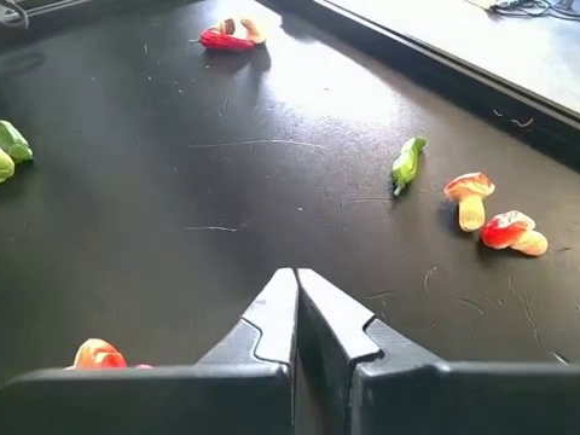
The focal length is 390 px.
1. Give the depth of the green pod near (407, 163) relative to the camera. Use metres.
0.276 m
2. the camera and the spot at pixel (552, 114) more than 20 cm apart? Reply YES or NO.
YES
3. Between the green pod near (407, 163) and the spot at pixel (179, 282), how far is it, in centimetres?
17.1 cm
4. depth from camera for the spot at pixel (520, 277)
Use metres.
0.236 m
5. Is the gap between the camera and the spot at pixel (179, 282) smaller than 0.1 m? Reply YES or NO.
NO
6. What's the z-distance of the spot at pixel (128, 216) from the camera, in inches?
10.0 in
